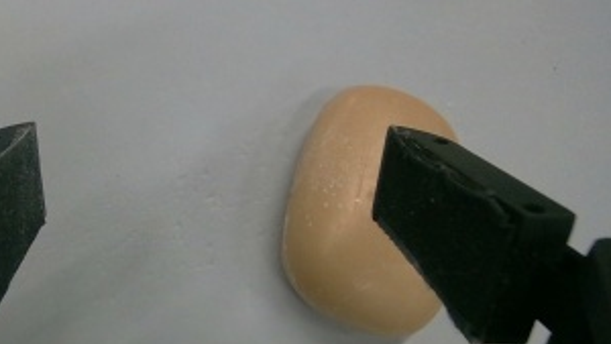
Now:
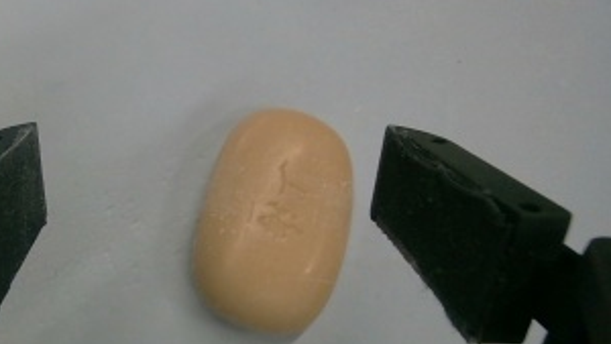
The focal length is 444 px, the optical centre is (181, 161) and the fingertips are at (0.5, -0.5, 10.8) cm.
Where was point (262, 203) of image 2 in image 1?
[370, 178]
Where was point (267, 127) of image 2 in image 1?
[370, 100]
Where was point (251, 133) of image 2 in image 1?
[352, 104]
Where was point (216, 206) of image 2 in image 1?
[318, 178]
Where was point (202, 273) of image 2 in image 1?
[299, 253]
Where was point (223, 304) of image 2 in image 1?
[323, 291]
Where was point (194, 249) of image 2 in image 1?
[285, 227]
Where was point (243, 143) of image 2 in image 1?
[343, 114]
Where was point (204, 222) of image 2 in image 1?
[302, 196]
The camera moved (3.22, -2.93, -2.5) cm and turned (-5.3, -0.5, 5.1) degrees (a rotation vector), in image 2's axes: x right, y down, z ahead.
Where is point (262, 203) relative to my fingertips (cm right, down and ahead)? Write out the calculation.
In image 1: (370, 178)
Lens distortion: small
With the camera's turn undone = (370, 178) rotated by (5.3, 0.5, -5.1) degrees = (374, 120)
Shift in x = 374 - 262 = 112 px
Pixels from centre = 374 - 181 = 193 px
Depth = (focal length * move right - pixels from centre * move ahead) / shift = (444 * 3.22 - 193 * (-2.5)) / 112 = (1429.68 - (-482.5)) / 112 = 1912.18 / 112 = 17.1 cm
Right of the camera = (x - centre x) * depth / focal length = (262 - 181) * 17.1 / 444 = 3.1 cm
Down from the camera = (y - centre y) * depth / focal length = (203 - 161) * 17.1 / 444 = 1.6 cm
From the fingertips = (right, down, depth) - fingertips = (3.1, 1.6, 17.1) - (0.5, -0.5, 10.8) = (2.6, 2.1, 6.3) cm
Between the fingers? no
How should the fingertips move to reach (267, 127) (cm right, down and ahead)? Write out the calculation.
In image 1: (370, 100)
Lens distortion: small
With the camera's turn undone = (370, 100) rotated by (5.3, 0.5, -5.1) degrees = (370, 40)
Shift in x = 370 - 267 = 103 px
Pixels from centre = 370 - 181 = 189 px
Depth = (focal length * move right - pixels from centre * move ahead) / shift = (444 * 3.22 - 189 * (-2.5)) / 103 = (1429.68 - (-472.5)) / 103 = 1902.18 / 103 = 18.5 cm
Right of the camera = (x - centre x) * depth / focal length = (267 - 181) * 18.5 / 444 = 3.6 cm
Down from the camera = (y - centre y) * depth / focal length = (127 - 161) * 18.5 / 444 = -1.4 cm
From the fingertips = (right, down, depth) - fingertips = (3.6, -1.4, 18.5) - (0.5, -0.5, 10.8) = (3.1, -0.9, 7.7) cm
Between the fingers? no
